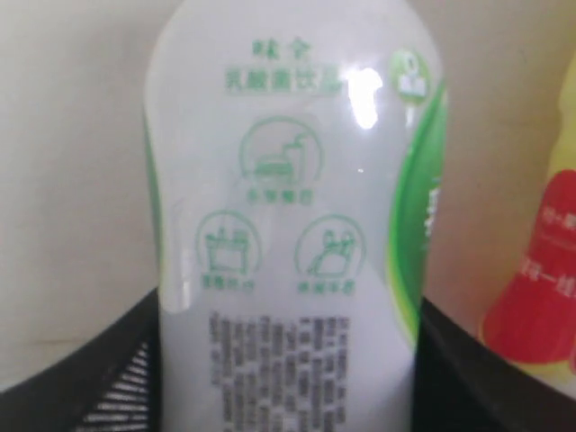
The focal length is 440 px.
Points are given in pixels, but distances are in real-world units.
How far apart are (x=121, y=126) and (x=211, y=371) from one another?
3.91 inches

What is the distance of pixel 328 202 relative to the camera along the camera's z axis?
7.8 cm

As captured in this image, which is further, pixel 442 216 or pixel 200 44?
pixel 442 216

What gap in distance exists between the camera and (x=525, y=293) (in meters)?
0.10

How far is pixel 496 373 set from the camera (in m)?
0.08

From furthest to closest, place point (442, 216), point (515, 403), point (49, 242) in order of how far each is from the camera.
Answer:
1. point (49, 242)
2. point (442, 216)
3. point (515, 403)

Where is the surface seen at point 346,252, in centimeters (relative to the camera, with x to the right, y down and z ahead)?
(1.1, 1.0, 8.0)

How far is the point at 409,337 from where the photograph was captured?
0.295ft

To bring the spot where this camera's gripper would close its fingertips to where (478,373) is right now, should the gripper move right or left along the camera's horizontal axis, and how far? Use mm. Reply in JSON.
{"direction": "right", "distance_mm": 31}

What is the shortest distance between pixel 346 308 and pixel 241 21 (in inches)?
2.15

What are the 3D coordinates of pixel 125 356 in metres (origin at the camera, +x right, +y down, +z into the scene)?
(-0.028, 0.028, 0.078)

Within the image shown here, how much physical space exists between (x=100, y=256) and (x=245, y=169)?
10.5cm

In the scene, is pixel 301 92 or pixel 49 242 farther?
pixel 49 242

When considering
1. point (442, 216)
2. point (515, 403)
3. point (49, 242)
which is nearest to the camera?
point (515, 403)

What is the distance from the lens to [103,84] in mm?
150

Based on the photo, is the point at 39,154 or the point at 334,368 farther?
the point at 39,154

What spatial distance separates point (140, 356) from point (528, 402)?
6.5 cm

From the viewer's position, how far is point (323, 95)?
0.08 m

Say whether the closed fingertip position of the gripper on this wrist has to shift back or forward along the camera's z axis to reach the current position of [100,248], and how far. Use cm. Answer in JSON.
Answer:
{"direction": "forward", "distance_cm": 3.9}

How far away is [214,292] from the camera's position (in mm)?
79

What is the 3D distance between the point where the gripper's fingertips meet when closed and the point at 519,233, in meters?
0.08

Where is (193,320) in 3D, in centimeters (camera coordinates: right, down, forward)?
(-1.7, 2.3, 8.1)

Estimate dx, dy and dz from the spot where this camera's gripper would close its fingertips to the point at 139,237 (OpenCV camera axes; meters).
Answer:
(-0.053, -0.017, 0.036)

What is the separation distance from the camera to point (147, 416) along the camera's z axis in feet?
0.29

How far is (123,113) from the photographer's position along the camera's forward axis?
0.15m

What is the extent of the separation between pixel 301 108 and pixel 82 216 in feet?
0.37

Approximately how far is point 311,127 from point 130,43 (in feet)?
0.32
